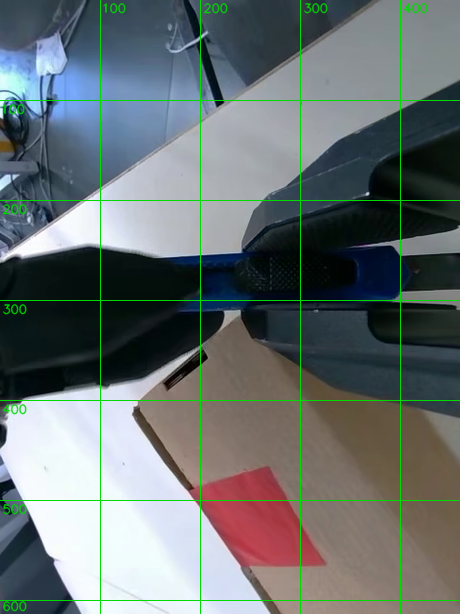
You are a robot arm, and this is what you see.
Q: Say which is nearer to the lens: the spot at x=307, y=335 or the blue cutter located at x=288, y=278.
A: It looks like the spot at x=307, y=335 is nearer.
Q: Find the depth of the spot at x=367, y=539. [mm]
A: Somewhere near 113 millimeters.
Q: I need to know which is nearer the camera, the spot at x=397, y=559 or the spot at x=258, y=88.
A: It looks like the spot at x=397, y=559 is nearer.
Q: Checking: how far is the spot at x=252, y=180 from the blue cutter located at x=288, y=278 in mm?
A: 136 millimeters
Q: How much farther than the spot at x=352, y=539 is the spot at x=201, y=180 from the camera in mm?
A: Roughly 114 millimeters.
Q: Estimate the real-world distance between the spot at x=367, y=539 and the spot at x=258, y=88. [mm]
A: Around 198 millimeters, point to point.
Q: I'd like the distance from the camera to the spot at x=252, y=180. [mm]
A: I'd estimate 209 millimeters.
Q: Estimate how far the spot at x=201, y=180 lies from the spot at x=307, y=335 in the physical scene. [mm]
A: About 184 millimeters apart.
